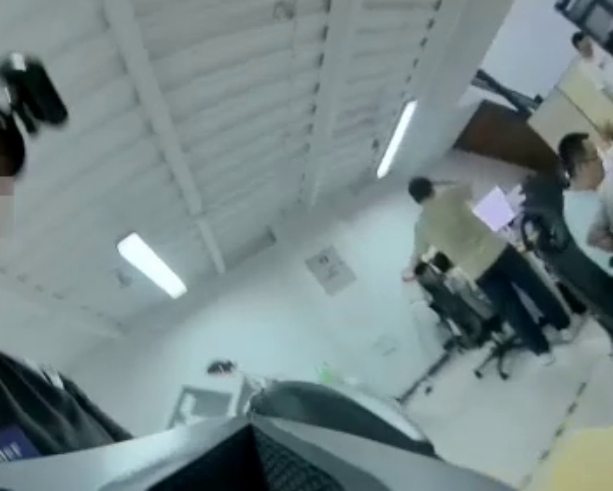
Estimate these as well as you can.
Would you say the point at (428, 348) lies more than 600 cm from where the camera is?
no
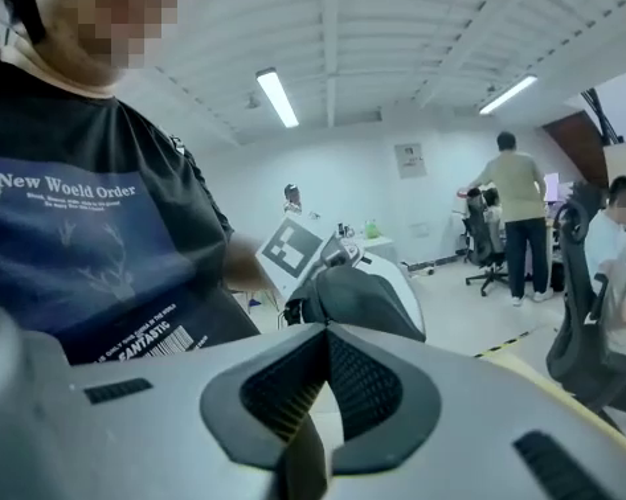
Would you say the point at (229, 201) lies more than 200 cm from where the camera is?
yes
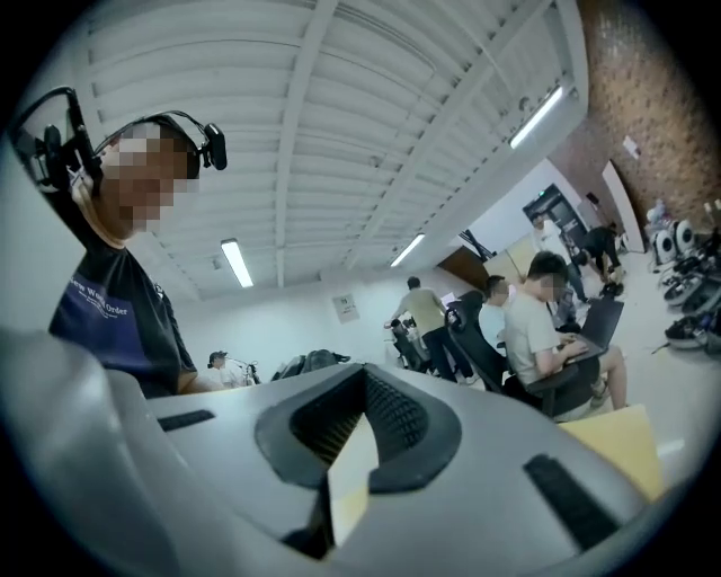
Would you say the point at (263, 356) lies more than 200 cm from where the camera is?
yes
